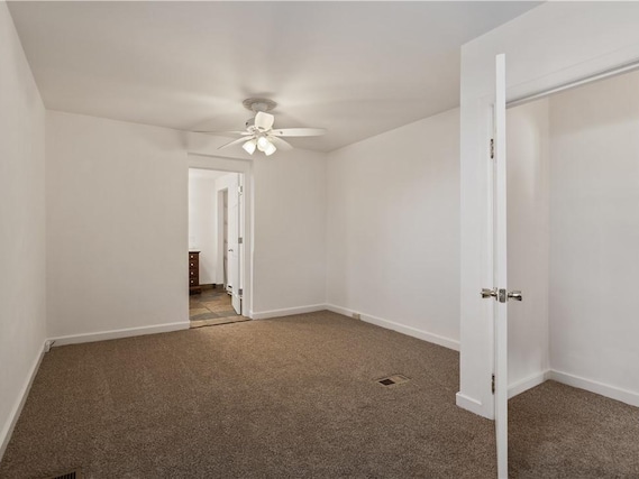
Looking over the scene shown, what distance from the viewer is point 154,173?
4.32 meters

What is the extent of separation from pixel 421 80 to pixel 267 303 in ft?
11.3

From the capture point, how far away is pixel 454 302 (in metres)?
3.84

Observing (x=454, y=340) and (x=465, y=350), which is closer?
(x=465, y=350)

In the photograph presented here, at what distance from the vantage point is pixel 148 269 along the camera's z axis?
4.30 m

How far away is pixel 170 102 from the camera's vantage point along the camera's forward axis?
353 centimetres

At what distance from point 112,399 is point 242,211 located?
3.05 meters

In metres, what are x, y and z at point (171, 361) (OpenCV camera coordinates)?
(-1.39, 1.15, 3.35)

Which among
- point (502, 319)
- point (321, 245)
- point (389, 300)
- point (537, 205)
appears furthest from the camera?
point (321, 245)

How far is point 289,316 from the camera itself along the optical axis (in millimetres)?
5213

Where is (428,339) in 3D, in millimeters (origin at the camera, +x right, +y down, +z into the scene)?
(1209, 1116, 4090)

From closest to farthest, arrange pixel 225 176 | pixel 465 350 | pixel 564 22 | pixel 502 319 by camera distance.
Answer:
pixel 502 319 < pixel 564 22 < pixel 465 350 < pixel 225 176

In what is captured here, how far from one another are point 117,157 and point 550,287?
15.1 feet

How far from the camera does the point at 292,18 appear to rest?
2.22 metres

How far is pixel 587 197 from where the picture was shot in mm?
2930

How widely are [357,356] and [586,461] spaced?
1895 millimetres

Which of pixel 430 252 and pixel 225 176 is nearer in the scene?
pixel 430 252

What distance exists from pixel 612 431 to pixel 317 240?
403 centimetres

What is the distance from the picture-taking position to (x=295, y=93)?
3353mm

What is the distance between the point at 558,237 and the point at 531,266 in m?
0.38

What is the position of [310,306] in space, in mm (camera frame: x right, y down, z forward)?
(-145, 1035, 5557)

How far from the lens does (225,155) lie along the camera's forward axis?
482 centimetres

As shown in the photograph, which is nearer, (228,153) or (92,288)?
(92,288)
